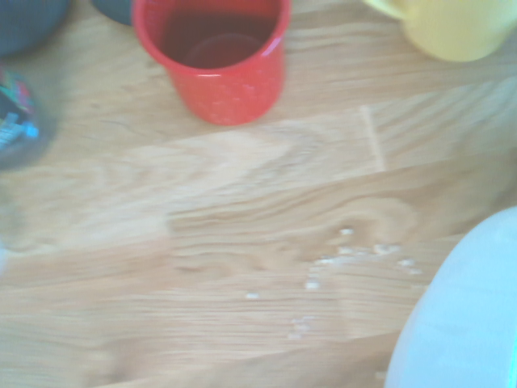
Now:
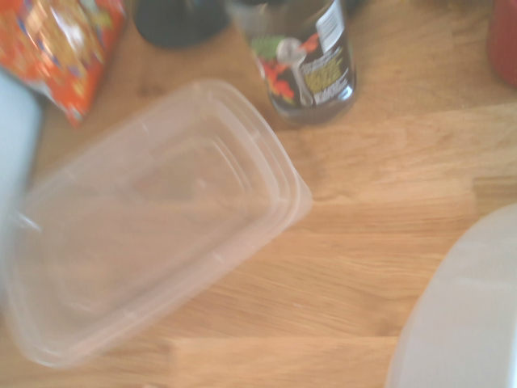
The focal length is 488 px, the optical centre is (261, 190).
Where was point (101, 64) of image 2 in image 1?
out of view
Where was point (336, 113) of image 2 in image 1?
[28, 157]
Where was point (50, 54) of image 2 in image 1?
out of view
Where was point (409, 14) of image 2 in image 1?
[106, 43]
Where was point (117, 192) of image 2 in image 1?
out of view
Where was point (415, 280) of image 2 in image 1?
[115, 324]
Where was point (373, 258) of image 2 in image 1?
[75, 307]
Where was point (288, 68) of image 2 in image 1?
out of view
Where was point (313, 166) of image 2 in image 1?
[12, 215]
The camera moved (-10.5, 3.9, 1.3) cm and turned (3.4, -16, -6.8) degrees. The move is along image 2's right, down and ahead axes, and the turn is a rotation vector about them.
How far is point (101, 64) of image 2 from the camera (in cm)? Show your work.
Match in image 1: out of view, so can't triangulate
Depth by eye ≈ 42.5 cm
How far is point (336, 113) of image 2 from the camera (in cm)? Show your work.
Match in image 1: (28, 157)
Lens distortion: small
With the camera's turn undone = (28, 157) rotated by (-3.4, 16, 6.8) degrees = (183, 170)
Disparity in x = 183 - 336 = -153 px
Pixels from centre = 183 - 261 = -78 px
Depth = (focal length · move right - pixels from centre · move ahead) / disparity = (488 · (-10.5) - (-78) · 1.3) / (-153) = (-5124 - (-101.4)) / (-153) = -5022.6 / (-153) = 32.8 cm
